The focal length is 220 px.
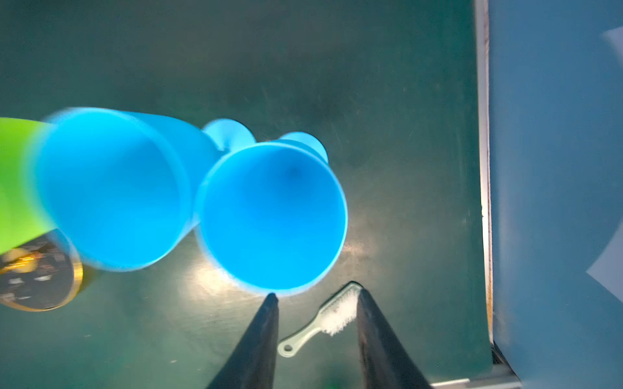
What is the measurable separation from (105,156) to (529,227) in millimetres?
442

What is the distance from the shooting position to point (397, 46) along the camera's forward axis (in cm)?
24.0

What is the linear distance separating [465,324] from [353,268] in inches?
7.53

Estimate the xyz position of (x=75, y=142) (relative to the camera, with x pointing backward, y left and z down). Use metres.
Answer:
(-0.119, 0.129, -0.018)

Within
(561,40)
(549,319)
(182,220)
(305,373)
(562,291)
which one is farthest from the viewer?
(305,373)

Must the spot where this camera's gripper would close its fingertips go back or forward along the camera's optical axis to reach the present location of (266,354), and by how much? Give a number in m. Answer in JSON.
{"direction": "back", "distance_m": 0.021}

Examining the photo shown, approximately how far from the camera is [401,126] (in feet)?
0.857

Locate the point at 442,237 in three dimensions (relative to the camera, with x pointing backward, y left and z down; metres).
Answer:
(-0.295, -0.174, 0.076)

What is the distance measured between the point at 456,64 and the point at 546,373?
41.4cm

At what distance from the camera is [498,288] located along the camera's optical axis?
0.353m

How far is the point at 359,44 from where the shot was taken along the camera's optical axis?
24.1 cm

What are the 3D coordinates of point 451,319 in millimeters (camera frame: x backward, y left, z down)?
(-326, -207, 199)

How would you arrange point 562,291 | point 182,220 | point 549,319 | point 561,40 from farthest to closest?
1. point 549,319
2. point 562,291
3. point 561,40
4. point 182,220

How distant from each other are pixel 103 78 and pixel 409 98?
0.359m

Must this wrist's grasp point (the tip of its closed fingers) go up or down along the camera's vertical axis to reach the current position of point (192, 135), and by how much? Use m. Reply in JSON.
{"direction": "up", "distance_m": 0.075}

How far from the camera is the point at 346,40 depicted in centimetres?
24.0

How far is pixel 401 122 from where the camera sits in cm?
26.0

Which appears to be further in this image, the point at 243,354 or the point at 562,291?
the point at 562,291

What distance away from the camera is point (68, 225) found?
0.123 meters

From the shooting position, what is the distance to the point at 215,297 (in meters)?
0.328

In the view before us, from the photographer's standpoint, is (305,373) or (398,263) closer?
(398,263)

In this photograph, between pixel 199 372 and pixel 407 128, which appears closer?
pixel 407 128

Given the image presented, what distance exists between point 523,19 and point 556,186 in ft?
0.573

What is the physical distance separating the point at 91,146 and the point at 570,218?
431 mm

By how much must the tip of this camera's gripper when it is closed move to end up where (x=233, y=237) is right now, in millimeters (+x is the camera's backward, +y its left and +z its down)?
(-45, 50, -15)

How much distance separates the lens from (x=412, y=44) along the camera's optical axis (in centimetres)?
23.9

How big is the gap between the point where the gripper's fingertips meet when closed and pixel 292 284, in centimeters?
3.6
